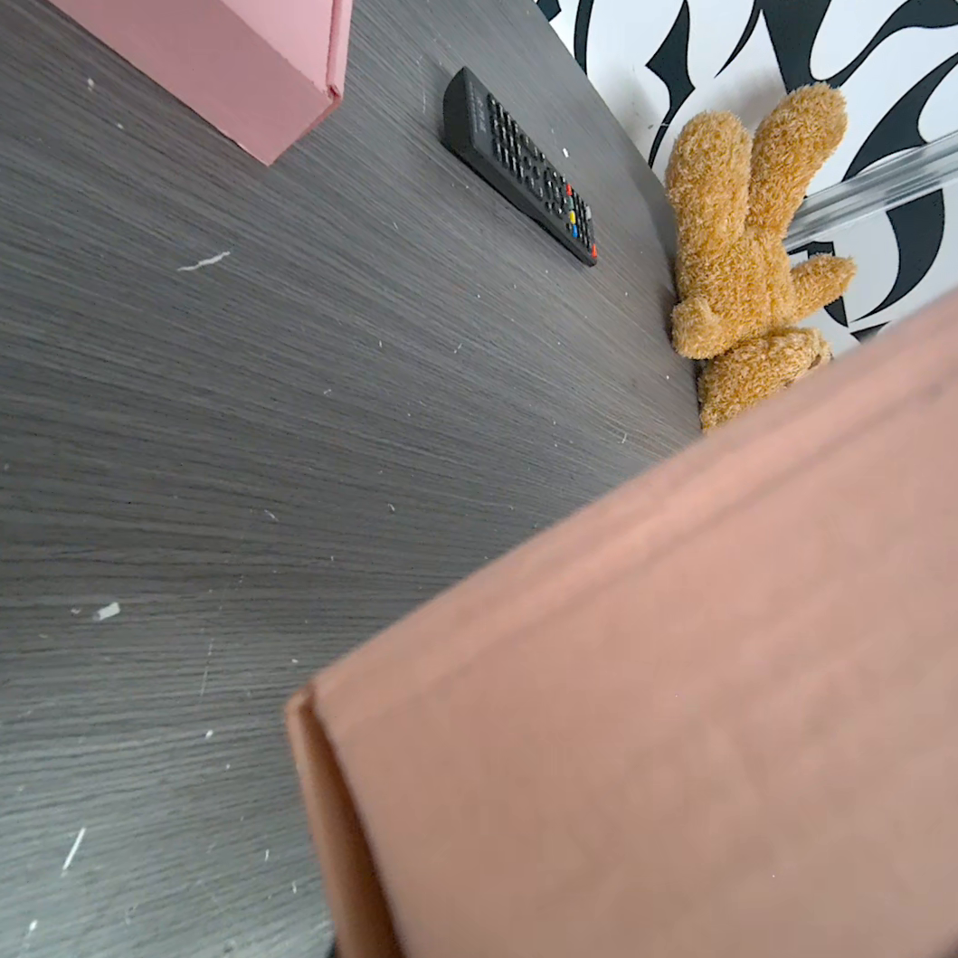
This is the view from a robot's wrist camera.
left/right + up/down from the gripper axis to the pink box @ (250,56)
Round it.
6 cm left, 12 cm up
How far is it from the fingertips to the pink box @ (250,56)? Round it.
roughly 23 cm
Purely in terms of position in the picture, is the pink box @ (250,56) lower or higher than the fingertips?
higher
